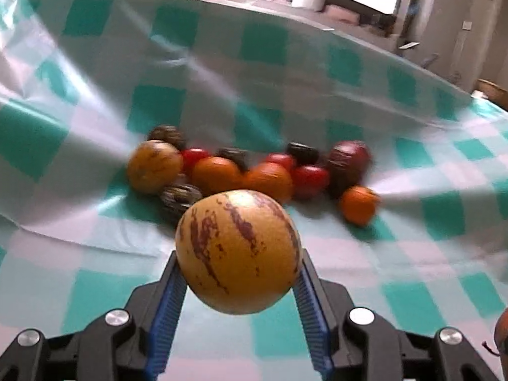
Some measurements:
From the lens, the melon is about 9cm away.
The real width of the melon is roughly 4cm.
